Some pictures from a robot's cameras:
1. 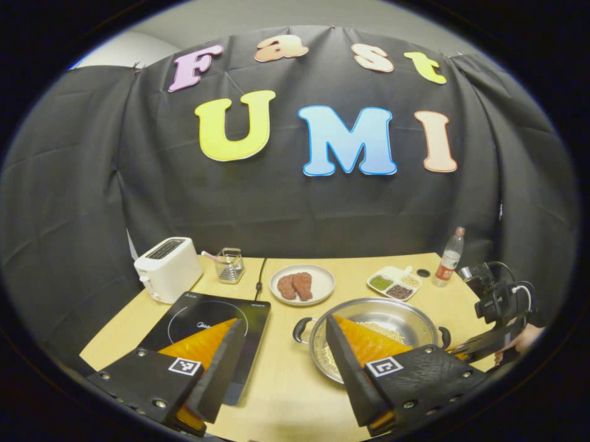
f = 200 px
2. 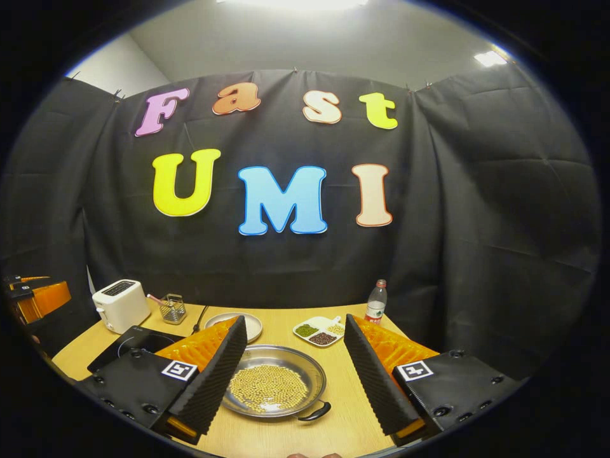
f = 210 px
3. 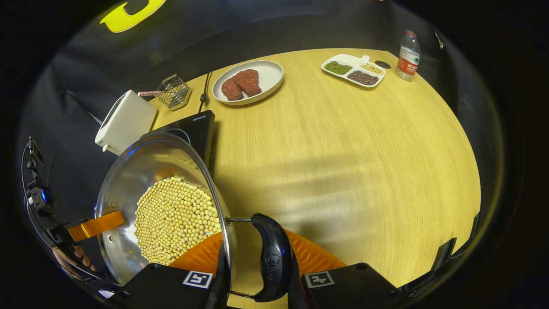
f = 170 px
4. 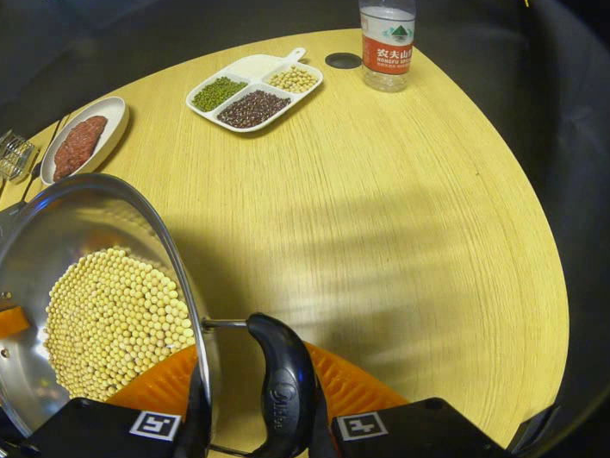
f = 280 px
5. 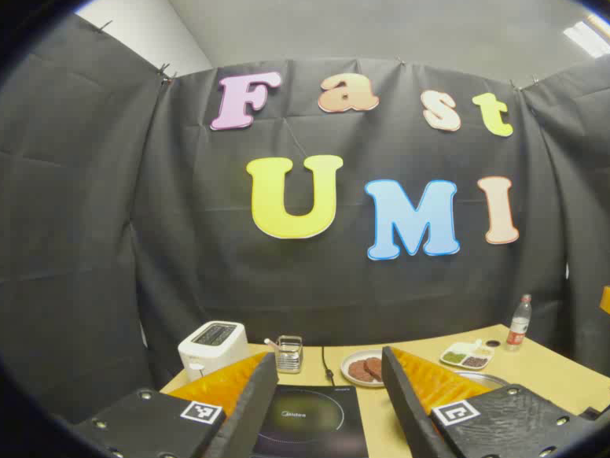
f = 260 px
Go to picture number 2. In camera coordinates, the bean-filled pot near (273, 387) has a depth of 34 cm.
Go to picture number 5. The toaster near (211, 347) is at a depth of 55 cm.
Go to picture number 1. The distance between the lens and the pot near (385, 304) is 43 cm.
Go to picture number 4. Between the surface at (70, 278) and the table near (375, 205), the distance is 30 cm.
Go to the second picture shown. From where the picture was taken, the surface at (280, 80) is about 74 cm away.
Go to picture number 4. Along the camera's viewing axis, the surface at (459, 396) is 16 cm out.
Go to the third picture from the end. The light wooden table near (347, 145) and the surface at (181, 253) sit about 32 cm from each other.
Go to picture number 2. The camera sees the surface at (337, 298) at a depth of 85 cm.
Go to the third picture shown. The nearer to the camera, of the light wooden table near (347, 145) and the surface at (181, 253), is the surface at (181, 253).
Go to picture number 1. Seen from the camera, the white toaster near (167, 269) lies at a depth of 50 cm.
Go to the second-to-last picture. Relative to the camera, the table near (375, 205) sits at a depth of 24 cm.
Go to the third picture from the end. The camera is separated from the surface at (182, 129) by 31 cm.
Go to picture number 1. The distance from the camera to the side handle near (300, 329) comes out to 36 cm.
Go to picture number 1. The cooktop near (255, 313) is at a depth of 45 cm.
